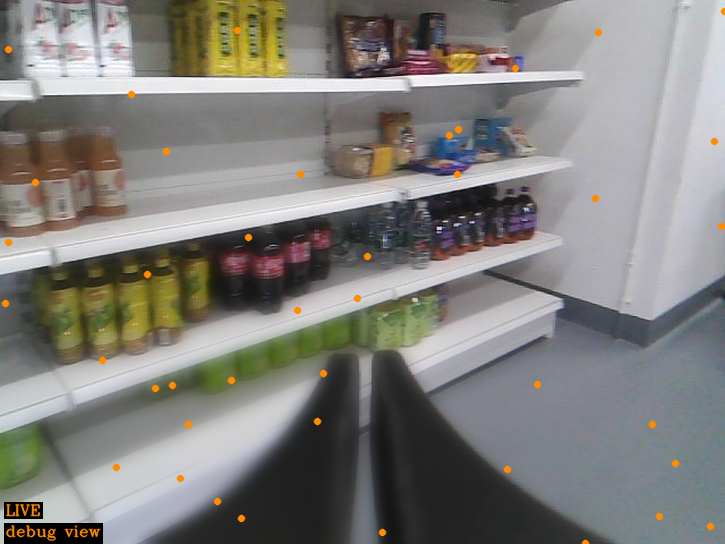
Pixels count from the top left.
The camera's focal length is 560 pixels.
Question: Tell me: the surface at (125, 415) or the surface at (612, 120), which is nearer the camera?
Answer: The surface at (125, 415).

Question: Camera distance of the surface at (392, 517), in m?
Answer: Approximately 0.08 meters.

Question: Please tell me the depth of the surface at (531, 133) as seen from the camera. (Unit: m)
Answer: Approximately 2.32 meters.

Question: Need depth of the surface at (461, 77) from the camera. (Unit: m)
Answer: Approximately 1.64 meters.

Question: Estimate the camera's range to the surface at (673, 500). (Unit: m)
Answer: Approximately 1.34 meters.

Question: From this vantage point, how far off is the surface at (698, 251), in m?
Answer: Approximately 2.15 meters.

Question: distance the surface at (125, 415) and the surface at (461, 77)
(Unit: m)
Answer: Approximately 1.31 meters.

